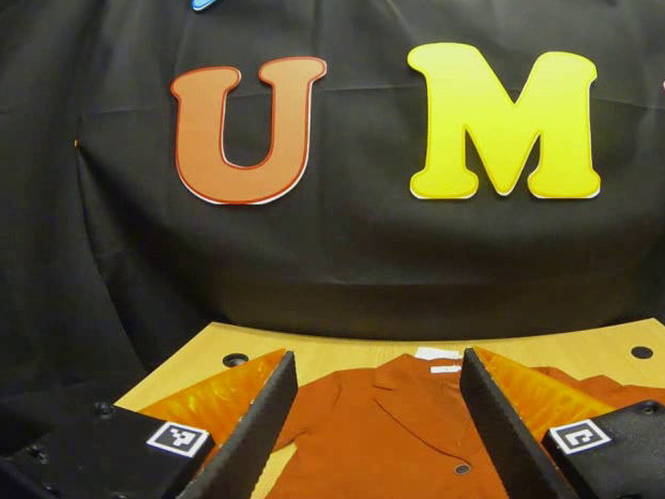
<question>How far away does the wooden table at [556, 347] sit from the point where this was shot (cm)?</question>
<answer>It's roughly 55.7 cm from the lens.</answer>
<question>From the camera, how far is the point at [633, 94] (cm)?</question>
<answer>37.6 cm, roughly.</answer>
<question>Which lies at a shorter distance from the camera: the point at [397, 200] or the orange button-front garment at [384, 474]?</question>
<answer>The orange button-front garment at [384, 474] sits closer.</answer>
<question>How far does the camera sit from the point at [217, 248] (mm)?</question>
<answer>I'd estimate 638 mm.</answer>
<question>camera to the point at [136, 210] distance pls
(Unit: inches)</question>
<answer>The camera is 24.9 in from the point at [136, 210].</answer>
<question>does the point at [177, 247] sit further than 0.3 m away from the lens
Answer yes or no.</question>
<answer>Yes.</answer>
